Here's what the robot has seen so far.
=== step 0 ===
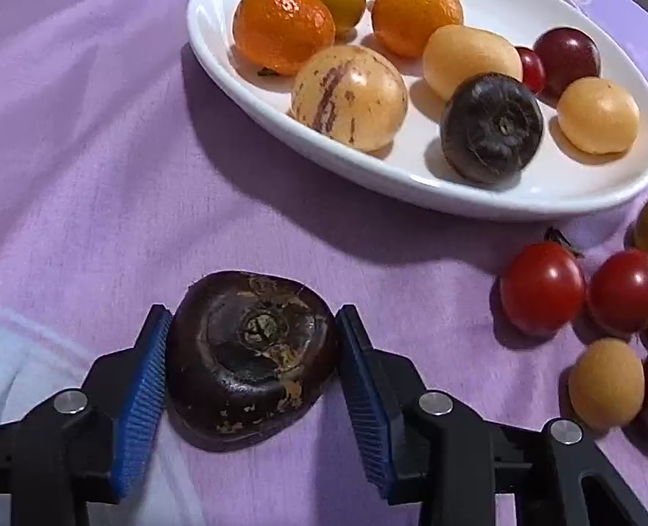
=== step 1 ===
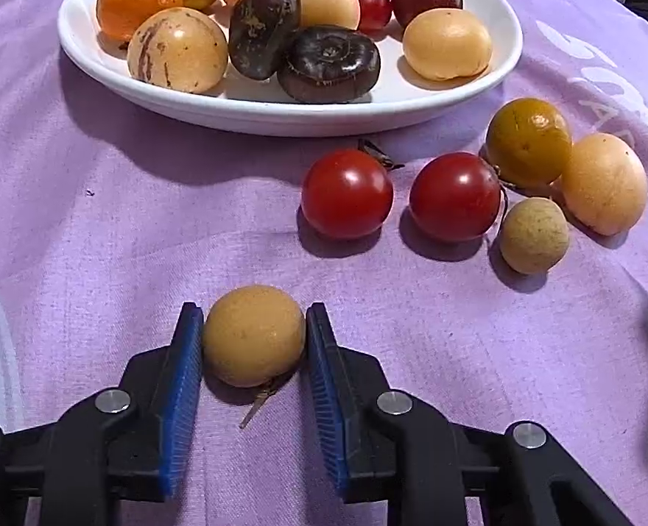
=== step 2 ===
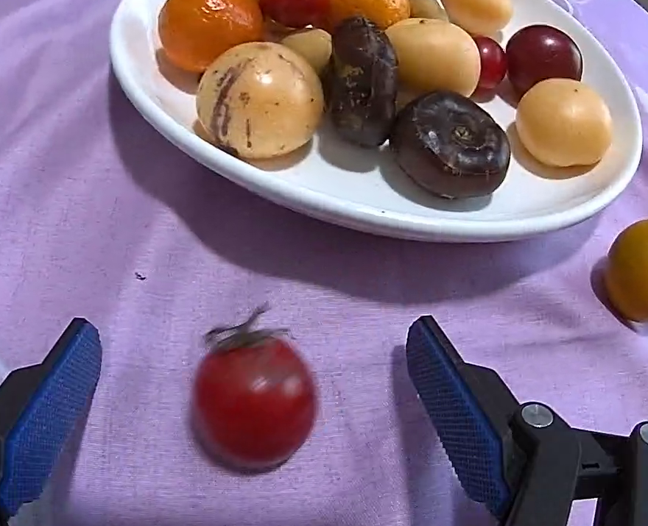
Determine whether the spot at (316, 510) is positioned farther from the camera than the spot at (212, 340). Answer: no
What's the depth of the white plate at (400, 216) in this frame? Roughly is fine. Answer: 117 mm
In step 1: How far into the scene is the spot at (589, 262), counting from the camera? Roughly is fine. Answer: 163 mm
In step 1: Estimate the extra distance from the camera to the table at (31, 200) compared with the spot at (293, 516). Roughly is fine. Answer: 46 mm
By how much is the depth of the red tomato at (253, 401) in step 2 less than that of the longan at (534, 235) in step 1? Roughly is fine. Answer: 47 mm
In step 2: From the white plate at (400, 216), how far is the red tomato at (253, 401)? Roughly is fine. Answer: 59 mm
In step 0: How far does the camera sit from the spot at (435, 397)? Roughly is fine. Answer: 86 mm
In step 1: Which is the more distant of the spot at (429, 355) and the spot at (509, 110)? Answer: the spot at (509, 110)
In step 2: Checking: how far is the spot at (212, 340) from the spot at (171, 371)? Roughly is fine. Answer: 15 mm
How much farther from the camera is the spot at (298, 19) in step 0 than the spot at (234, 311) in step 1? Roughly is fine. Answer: 54 mm
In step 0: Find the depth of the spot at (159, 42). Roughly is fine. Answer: 219 mm
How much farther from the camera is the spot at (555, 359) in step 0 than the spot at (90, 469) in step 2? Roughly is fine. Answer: 39 mm
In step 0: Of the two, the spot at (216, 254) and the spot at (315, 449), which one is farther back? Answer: the spot at (216, 254)
